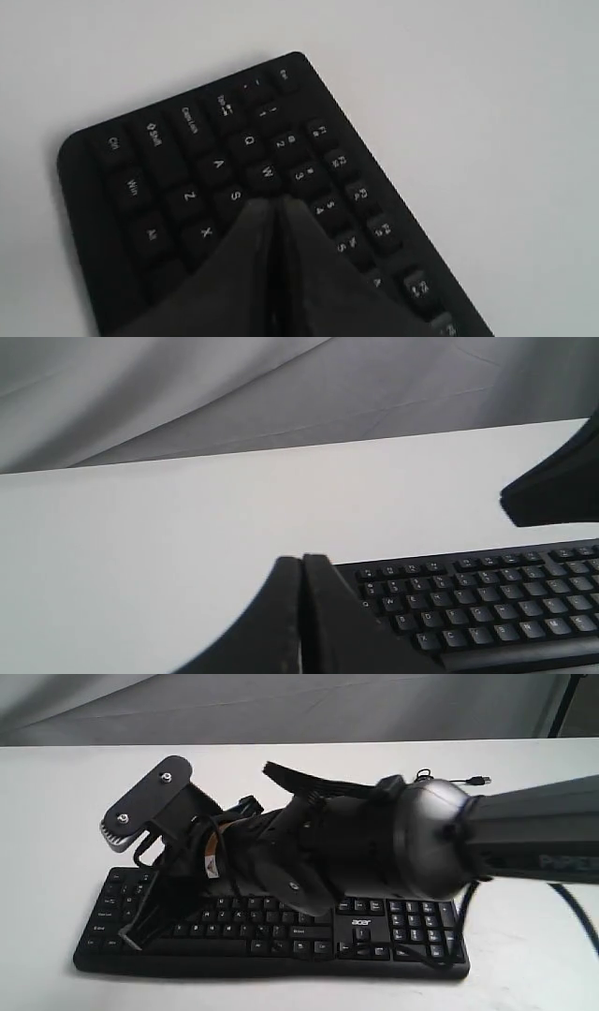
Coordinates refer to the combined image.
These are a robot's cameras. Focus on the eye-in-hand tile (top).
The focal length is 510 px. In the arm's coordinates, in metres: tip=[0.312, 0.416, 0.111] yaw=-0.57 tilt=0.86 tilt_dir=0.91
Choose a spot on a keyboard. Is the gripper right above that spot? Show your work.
Keyboard: pixel (161, 177)
Spot straight below the gripper: (237, 327)
Error right in the image ≈ -0.038 m
Error up in the image ≈ 0.061 m
Image right, in the arm's axes = (cos(yaw), sin(yaw)) = (cos(-0.57), sin(-0.57)) = (0.842, -0.540)
Image up, in the arm's axes = (-sin(yaw), cos(yaw)) = (0.540, 0.842)
Move = error right * image right + error up * image up = -0.038 * (0.842, -0.540) + 0.061 * (0.540, 0.842) = (0.001, 0.072) m
Goal = tip + move = (0.312, 0.416) + (0.001, 0.072) = (0.313, 0.488) m
Length of the move = sqrt(0.001^2 + 0.072^2) = 0.072 m
Lined up (within 0.02 m)? 0.072 >= 0.02, so no
